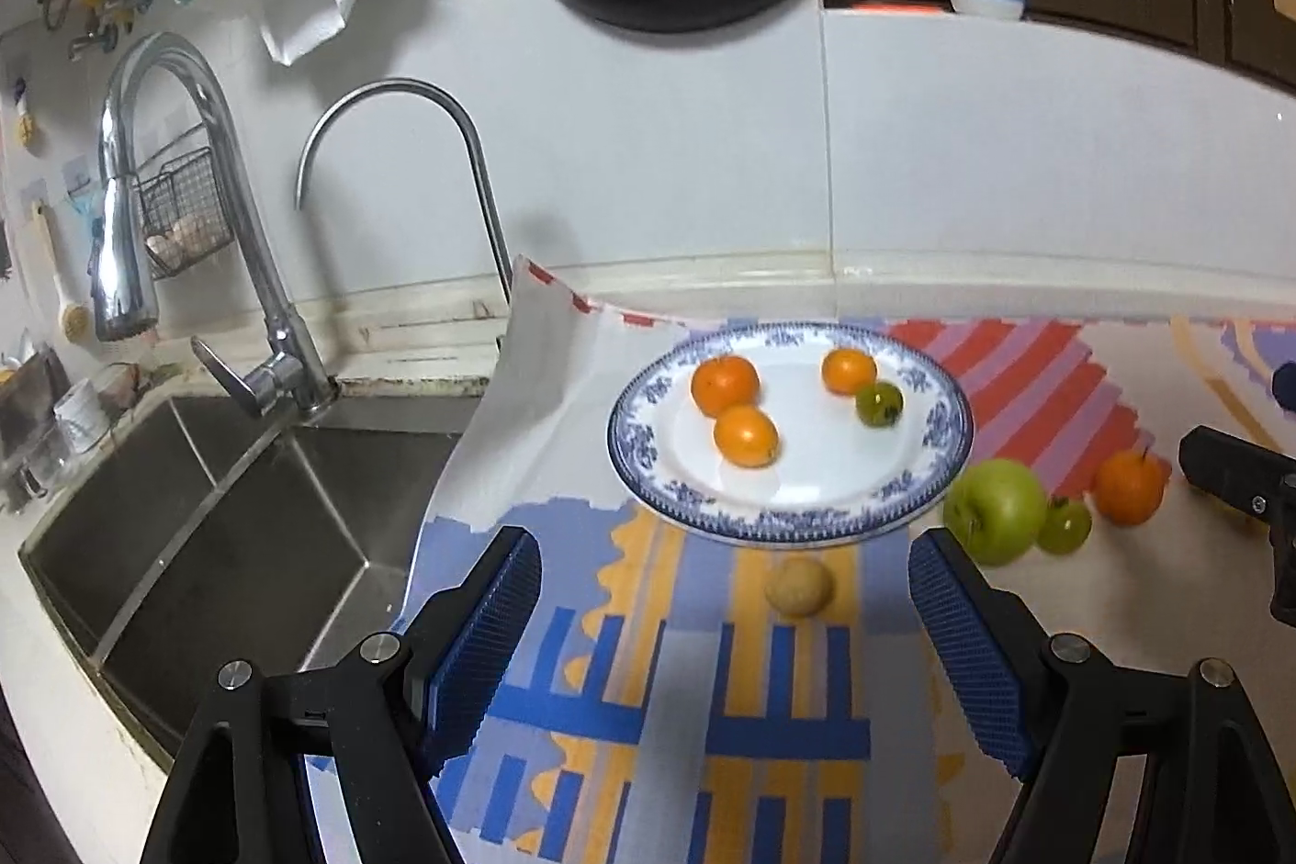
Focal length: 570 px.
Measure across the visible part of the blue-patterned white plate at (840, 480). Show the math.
Real size ≈ 21.3 cm
Opposite edges: (608, 434), (972, 434)
Size in pixels = 972 - 608 = 364 px
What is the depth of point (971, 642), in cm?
7.9
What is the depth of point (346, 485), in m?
0.456
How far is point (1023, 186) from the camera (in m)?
0.368
